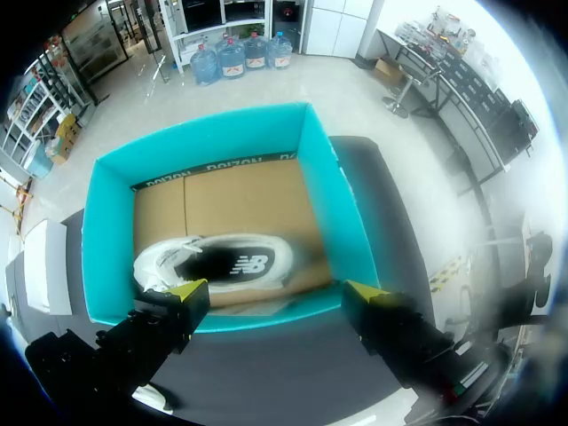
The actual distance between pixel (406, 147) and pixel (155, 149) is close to 1.97 m.
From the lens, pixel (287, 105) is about 0.26 m away.
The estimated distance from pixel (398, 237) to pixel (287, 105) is 0.35 m.
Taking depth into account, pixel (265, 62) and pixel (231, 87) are 0.57 m apart.
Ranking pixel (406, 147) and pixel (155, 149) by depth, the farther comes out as pixel (406, 147).
